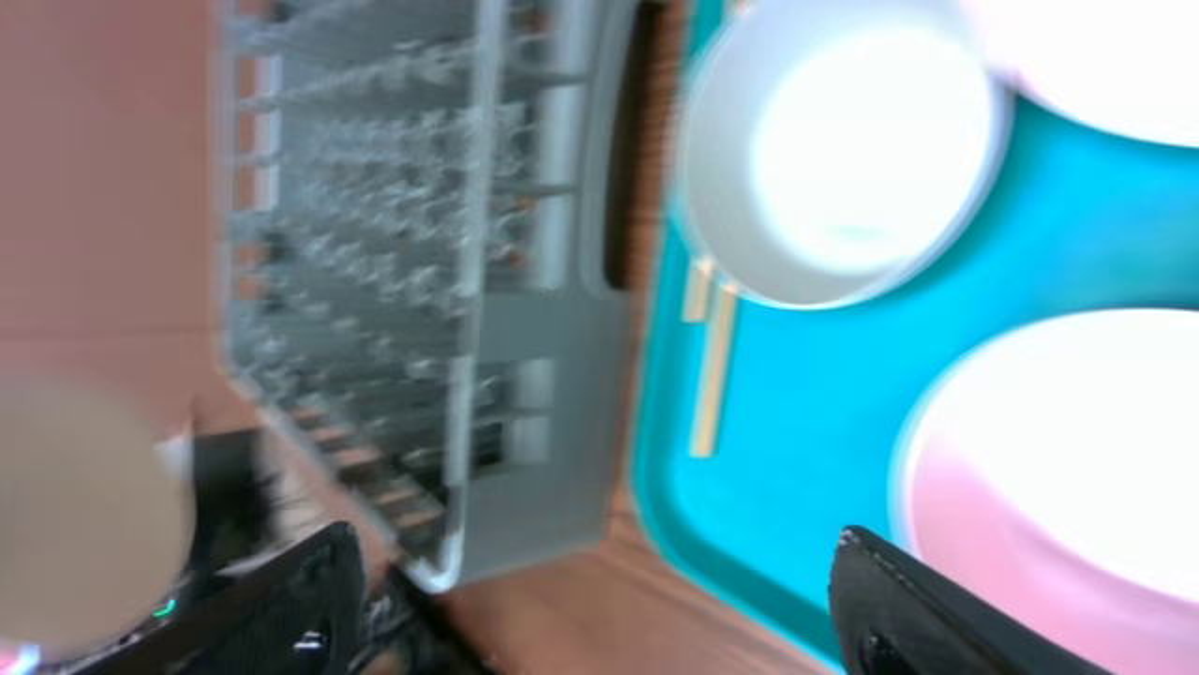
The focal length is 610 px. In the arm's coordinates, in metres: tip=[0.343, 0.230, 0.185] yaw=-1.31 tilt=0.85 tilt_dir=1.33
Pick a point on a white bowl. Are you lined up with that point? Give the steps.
White bowl: at (847, 105)
Going straight down, the gripper lands at: (906, 427)
Error right in the picture ≈ -0.041 m
Error up in the picture ≈ 0.119 m
Picture right, in the arm's axes = (cos(yaw), sin(yaw)) = (cos(-1.31), sin(-1.31)) = (0.258, -0.966)
Picture up, in the arm's axes = (-sin(yaw), cos(yaw)) = (0.966, 0.258)
Move = error right × picture right + error up × picture up = -0.041 × (0.258, -0.966) + 0.119 × (0.966, 0.258) = (0.104, 0.070) m
Target = tip + move = (0.343, 0.230) + (0.104, 0.070) = (0.447, 0.300) m
Distance to move = √(0.104² + 0.070²) = 0.125 m
Lined up (within 0.02 m)? 0.125 ≥ 0.02, so no
